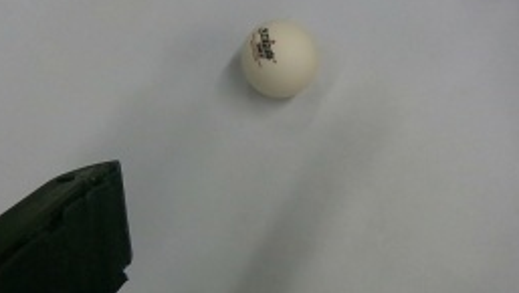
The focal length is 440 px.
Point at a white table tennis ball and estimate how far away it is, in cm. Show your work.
Location: (277, 51)
Edge pixels: (267, 22), (291, 95)
Size in pixels = √((291 − 267)² + (95 − 22)²) = 77 px
Actual size ≈ 3.8 cm
Depth = focal length × actual size / size in pixels = 440 × 3.8 / 77 = 21.7 cm
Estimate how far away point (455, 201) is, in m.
0.239
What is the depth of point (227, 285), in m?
0.222
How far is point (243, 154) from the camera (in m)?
0.239
